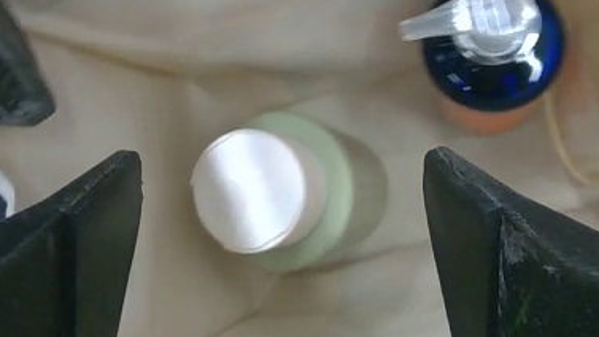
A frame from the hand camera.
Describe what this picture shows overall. A pale green container with a white lid stands on a wrinkled beige cloth, seen from above between two dark gripper fingers. A bottle with a dark blue collar and a clear pump nozzle is at the top right. Parts of other objects show at the left edge.
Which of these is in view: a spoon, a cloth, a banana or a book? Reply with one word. Cloth
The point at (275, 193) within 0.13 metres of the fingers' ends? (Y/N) Y
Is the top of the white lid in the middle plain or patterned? Plain, with no clear pattern
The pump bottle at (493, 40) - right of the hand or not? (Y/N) Y
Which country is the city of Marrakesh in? Morocco
